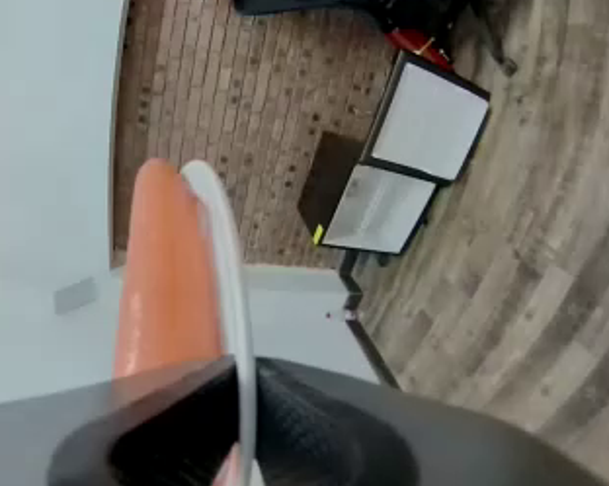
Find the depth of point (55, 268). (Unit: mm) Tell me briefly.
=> The range from the camera to point (55, 268) is 1164 mm.
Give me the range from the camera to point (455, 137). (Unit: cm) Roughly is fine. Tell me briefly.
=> Point (455, 137) appears at a camera distance of 105 cm.
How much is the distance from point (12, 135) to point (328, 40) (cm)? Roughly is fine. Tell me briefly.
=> Measured point to point, point (12, 135) and point (328, 40) are 152 cm apart.
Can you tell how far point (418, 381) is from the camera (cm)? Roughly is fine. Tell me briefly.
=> From where the picture was taken, point (418, 381) is about 131 cm away.
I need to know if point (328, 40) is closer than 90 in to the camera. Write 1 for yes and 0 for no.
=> 1
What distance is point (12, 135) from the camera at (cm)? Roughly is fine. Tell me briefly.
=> Point (12, 135) lies at roughly 82 cm from the camera.
